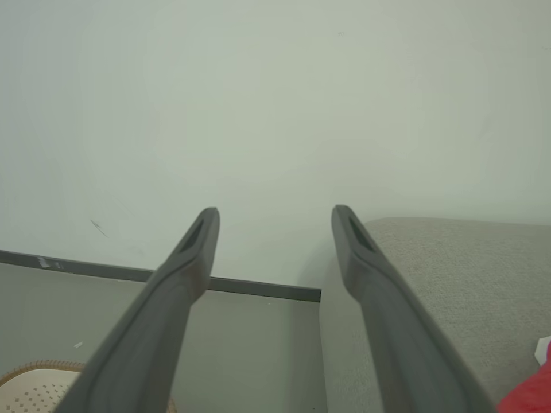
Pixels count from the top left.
Would the surface at (381,204) be more than 40 cm from the camera in this shot? Yes or no?
yes

Am I right that the surface at (439,241) is closer to the camera than the surface at (241,356), or not? Yes or no?
yes

More than 75 cm between the camera and the surface at (494,33)? Yes or no?
no

Can you tell how far the surface at (169,193) is from the camera? I need it in centimetres.
The distance from the camera to the surface at (169,193) is 58.9 cm.

Please give distance of the surface at (445,127) from the surface at (381,204). I need it in centimetres.
Between the surface at (445,127) and the surface at (381,204), the distance is 16.8 cm.

what is distance of the surface at (445,127) to the camera
I need it in centimetres.
Relative to the camera, the surface at (445,127) sits at a depth of 46.7 cm.

The surface at (225,328) is how far from the camera? I need it in centimetres.
In this image, the depth of the surface at (225,328) is roughly 64.6 cm.

Give me the direct distance from the surface at (241,356) to the surface at (439,241). I need it in centimetres.
The actual distance between the surface at (241,356) and the surface at (439,241) is close to 44.5 cm.

